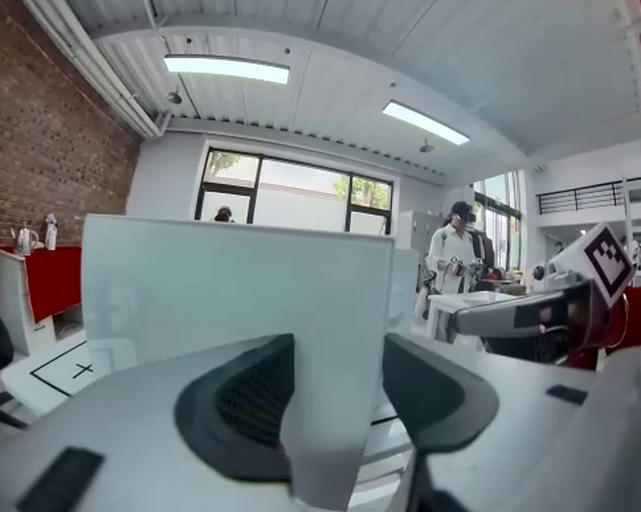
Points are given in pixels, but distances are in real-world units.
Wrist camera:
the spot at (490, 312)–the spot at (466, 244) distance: 1.71 metres
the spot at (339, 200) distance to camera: 3.49 metres
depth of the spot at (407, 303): 0.25 metres
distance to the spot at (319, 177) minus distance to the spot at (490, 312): 3.22 metres
